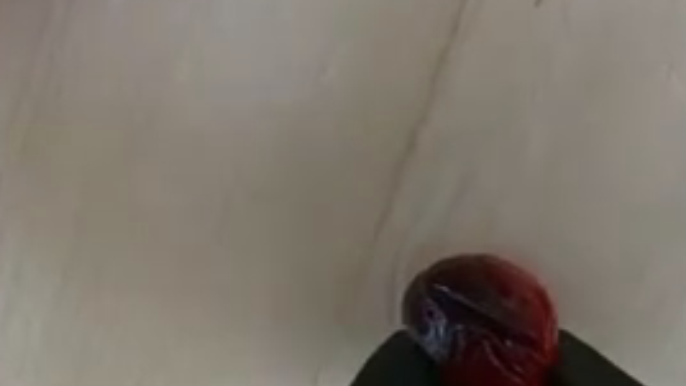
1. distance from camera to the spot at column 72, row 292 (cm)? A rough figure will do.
Approximately 11 centimetres.
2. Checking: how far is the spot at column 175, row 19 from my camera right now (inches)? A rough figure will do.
Approximately 4 inches.
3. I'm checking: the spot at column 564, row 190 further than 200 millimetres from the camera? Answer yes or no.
No.
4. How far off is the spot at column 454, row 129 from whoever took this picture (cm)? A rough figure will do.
Approximately 10 centimetres.
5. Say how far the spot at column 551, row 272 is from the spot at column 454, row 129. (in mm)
Approximately 23 millimetres.
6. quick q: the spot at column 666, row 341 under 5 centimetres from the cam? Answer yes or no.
No.
